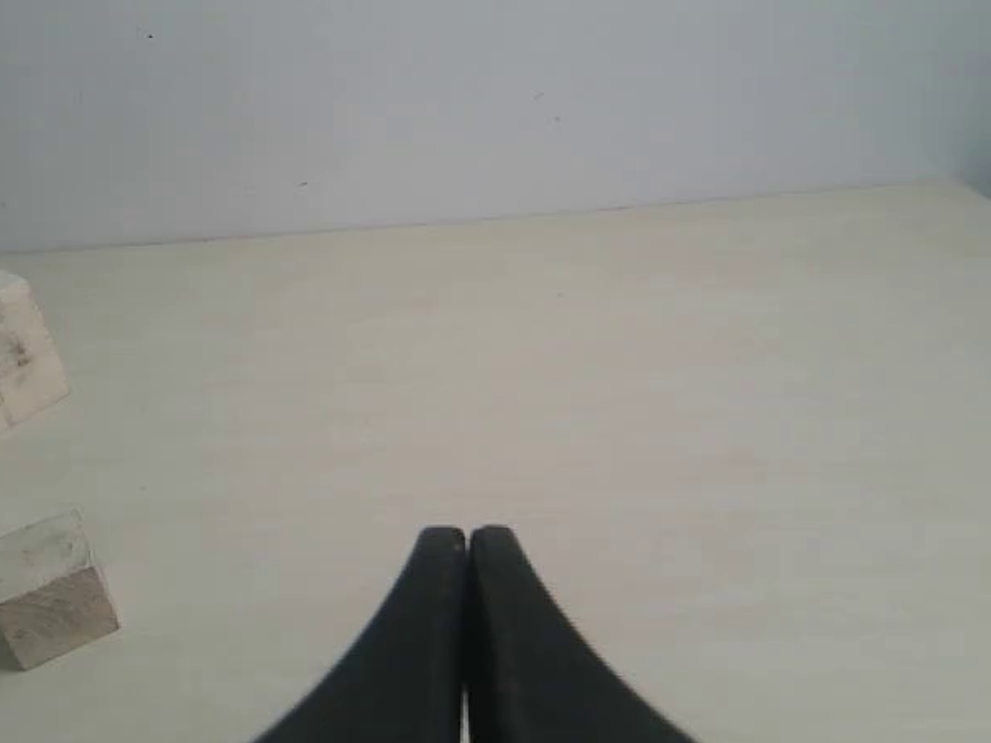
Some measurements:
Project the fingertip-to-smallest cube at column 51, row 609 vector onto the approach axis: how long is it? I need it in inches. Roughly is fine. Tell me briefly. 7 inches.
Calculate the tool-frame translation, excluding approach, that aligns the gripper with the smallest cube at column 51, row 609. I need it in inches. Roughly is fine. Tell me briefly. 6 inches left and 5 inches down.
